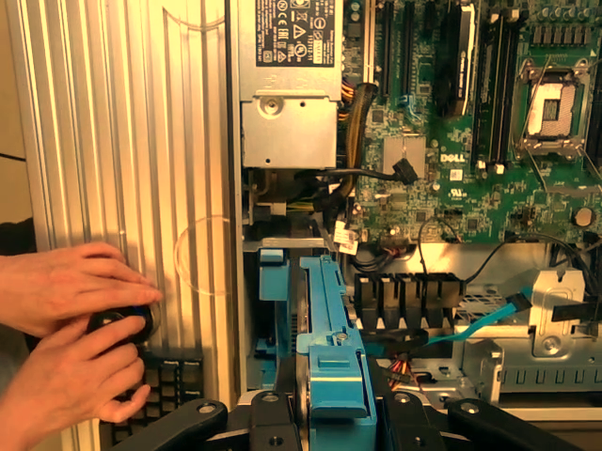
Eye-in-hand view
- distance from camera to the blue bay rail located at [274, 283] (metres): 0.275
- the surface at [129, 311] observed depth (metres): 0.403
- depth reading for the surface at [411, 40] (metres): 0.372
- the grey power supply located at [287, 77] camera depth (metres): 0.240
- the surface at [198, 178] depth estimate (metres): 0.422
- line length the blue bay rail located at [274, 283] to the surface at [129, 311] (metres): 0.217
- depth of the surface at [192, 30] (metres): 0.394
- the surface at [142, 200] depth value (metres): 0.425
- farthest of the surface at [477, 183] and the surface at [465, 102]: surface at [477, 183]
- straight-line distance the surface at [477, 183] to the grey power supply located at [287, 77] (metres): 0.266
